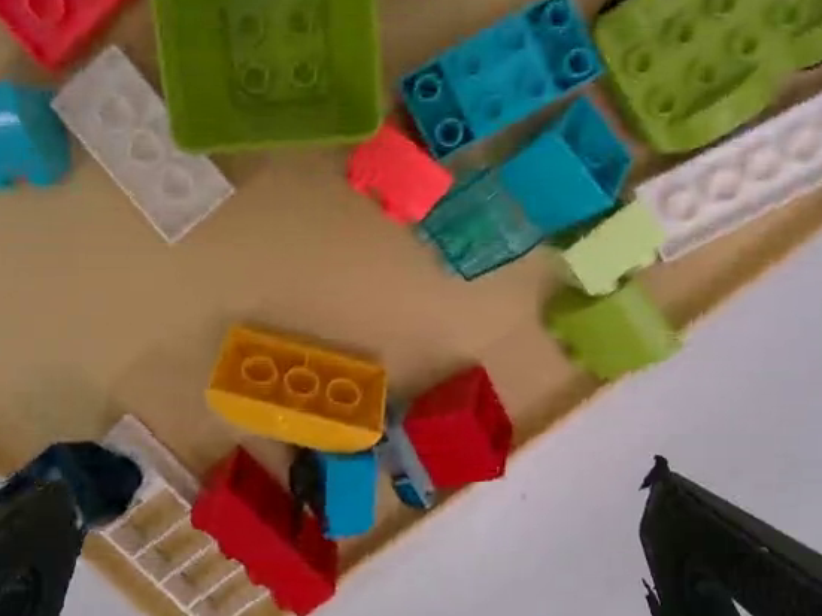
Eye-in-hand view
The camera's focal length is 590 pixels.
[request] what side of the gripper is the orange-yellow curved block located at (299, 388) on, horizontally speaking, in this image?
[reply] left
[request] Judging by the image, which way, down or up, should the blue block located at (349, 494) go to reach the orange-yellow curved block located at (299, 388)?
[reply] up
